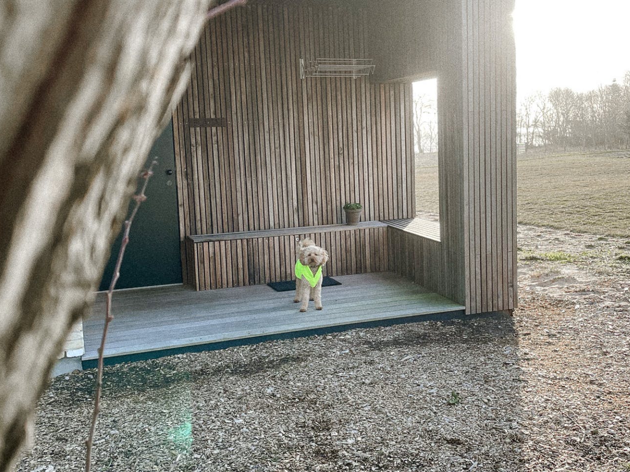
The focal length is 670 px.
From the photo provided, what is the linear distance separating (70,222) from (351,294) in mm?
6089

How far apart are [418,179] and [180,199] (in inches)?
577

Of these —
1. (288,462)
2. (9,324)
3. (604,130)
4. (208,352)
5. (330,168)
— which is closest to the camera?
(9,324)

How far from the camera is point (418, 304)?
19.4ft

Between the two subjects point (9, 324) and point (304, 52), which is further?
point (304, 52)

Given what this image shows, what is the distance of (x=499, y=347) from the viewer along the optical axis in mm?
4999

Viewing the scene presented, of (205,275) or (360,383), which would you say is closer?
(360,383)

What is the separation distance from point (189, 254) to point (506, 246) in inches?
129

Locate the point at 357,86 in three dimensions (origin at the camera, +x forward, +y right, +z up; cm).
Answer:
(763, 48, 171)

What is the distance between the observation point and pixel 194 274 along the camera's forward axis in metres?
6.89

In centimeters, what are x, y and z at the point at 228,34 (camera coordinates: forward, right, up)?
(714, -91, 214)

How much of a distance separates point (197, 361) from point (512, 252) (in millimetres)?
2784

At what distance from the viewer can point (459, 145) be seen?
5.46 meters

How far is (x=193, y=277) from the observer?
703cm

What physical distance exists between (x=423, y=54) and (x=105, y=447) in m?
4.36

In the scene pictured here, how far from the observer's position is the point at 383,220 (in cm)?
789

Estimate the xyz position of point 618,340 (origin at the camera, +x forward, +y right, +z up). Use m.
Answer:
(5.02, 2.32, -0.80)

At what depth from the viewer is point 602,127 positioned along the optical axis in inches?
946

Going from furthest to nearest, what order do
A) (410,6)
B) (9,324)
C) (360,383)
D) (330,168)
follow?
1. (330,168)
2. (410,6)
3. (360,383)
4. (9,324)

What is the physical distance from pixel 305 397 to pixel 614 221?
8850 millimetres

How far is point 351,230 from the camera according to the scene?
7.28m

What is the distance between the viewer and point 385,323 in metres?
5.66

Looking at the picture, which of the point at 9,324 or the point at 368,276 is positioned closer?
the point at 9,324
